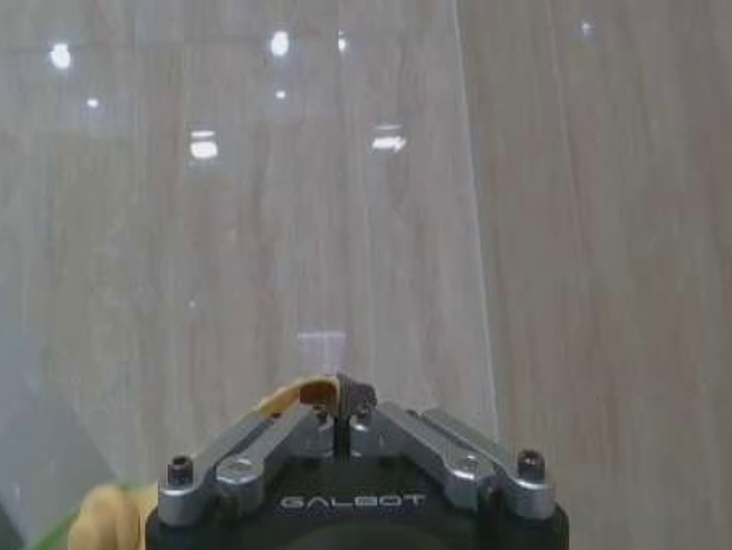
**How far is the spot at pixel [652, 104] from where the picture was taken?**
397mm

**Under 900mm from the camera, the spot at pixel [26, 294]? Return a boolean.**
true

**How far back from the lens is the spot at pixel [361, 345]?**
711mm

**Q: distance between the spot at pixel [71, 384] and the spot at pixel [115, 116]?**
285mm

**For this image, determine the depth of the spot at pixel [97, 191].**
688mm

